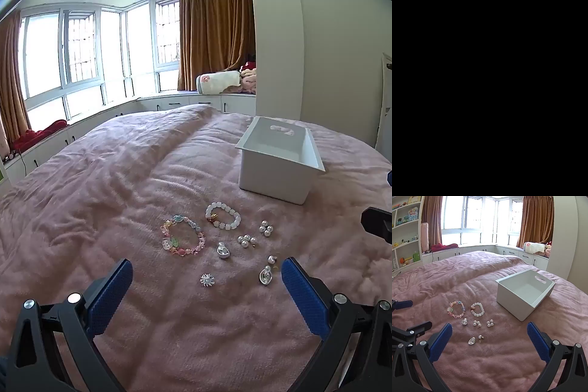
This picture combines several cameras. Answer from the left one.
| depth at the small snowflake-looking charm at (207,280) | 9.4 inches |
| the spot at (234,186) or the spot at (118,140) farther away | the spot at (118,140) |
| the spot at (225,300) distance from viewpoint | 8.5 inches |
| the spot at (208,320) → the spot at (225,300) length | 1.4 inches |
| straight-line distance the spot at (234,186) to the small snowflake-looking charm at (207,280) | 9.0 inches |
